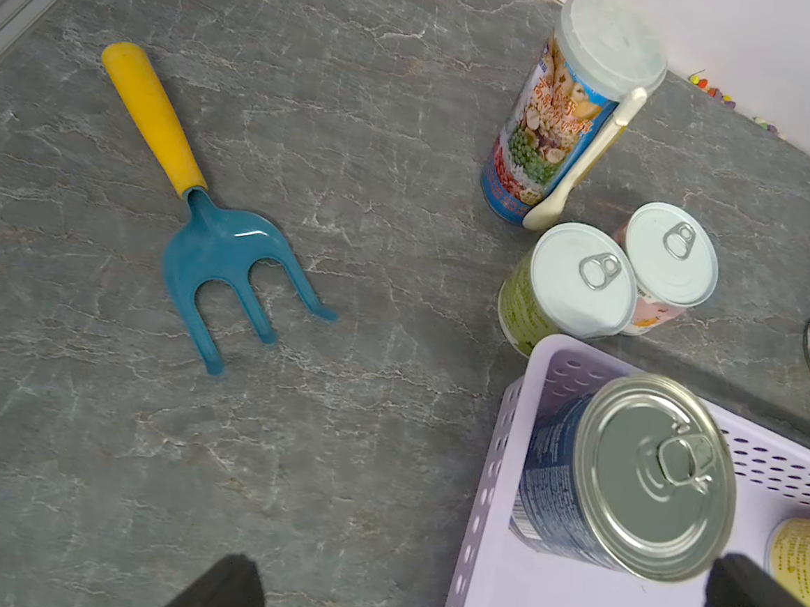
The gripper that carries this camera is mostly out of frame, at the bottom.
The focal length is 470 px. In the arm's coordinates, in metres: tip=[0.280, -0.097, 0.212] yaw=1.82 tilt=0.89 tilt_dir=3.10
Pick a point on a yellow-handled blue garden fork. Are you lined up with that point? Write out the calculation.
Yellow-handled blue garden fork: pixel (216, 248)
Spot straight below the gripper: (361, 532)
Gap right in the image ≈ -0.100 m
Gap up in the image ≈ 0.152 m
Image right, in the arm's axes = (cos(yaw), sin(yaw)) = (cos(1.82), sin(1.82)) = (-0.247, 0.969)
Image up, in the arm's axes = (-sin(yaw), cos(yaw)) = (-0.969, -0.247)
Move = gap right * image right + gap up * image up = -0.100 * (-0.247, 0.969) + 0.152 * (-0.969, -0.247) = (-0.123, -0.134) m
Target = tip + move = (0.280, -0.097) + (-0.123, -0.134) = (0.157, -0.231) m
Length of the move = sqrt((-0.123)^2 + (-0.134)^2) = 0.182 m
Lined up (within 0.02 m)? 0.182 >= 0.02, so no
